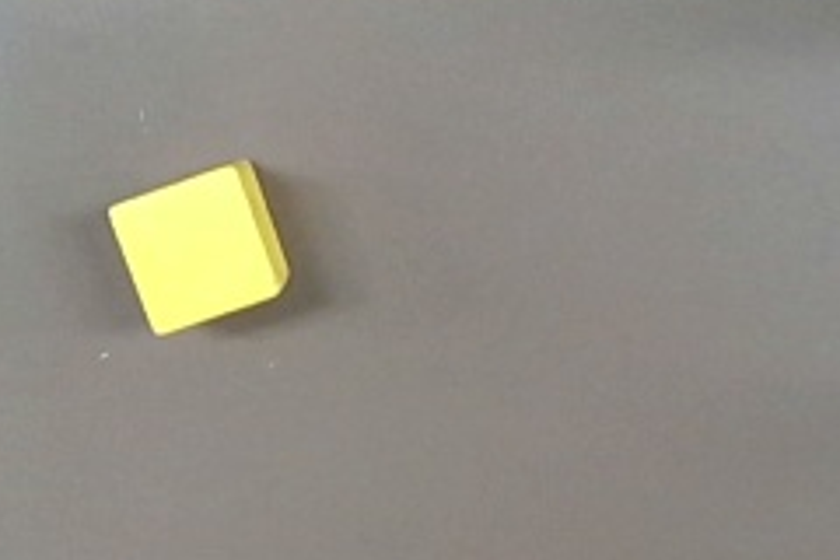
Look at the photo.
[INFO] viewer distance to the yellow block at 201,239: 47.7 cm.
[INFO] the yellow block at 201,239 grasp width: 5.2 cm.
